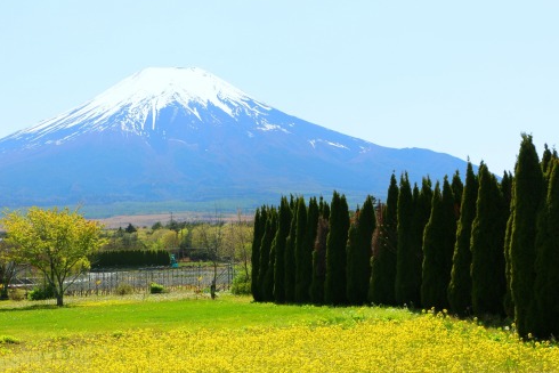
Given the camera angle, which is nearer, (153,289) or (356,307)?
(356,307)

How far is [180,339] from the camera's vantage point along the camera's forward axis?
64.0 feet

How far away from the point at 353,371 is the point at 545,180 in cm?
820

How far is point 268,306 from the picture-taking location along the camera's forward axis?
1326 inches

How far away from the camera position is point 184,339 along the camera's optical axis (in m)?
19.4

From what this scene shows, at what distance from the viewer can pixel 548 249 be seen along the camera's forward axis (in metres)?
17.1

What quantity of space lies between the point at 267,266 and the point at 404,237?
14.0 meters

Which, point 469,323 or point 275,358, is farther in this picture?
point 469,323

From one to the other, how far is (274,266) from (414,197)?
42.3 feet

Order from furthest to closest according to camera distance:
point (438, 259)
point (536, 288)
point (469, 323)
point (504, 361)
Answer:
point (438, 259) → point (469, 323) → point (536, 288) → point (504, 361)

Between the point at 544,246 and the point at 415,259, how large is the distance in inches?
405

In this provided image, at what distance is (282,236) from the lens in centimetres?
3957

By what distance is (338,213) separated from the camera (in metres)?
34.0

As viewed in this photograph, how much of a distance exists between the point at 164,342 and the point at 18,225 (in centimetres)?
2634

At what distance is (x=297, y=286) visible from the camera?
119ft

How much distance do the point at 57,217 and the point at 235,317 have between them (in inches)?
779

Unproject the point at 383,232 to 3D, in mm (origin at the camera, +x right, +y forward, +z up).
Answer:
(4116, 29881, -1803)

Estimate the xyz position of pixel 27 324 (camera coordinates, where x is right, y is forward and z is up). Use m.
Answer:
(-9.19, 27.44, -5.04)

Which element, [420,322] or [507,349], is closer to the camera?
[507,349]

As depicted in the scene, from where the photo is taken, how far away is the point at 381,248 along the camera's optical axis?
96.5 feet

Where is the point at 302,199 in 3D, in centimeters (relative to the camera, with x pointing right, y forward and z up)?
(118, 3833, -64)

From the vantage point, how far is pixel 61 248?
139 feet

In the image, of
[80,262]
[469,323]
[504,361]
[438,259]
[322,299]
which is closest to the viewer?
[504,361]
